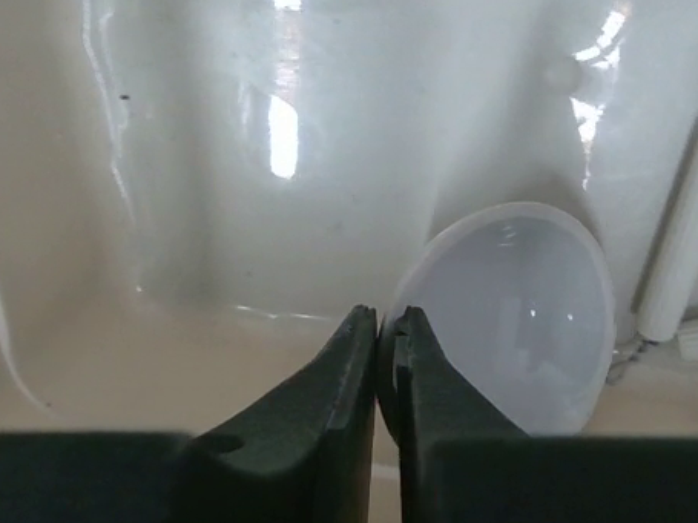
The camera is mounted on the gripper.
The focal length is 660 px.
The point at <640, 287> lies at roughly 17.0 centimeters from the camera.
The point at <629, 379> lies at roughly 18.5 centimeters from the camera.
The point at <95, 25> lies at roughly 16.2 centimeters from the camera.
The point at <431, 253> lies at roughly 15.6 centimeters from the camera.
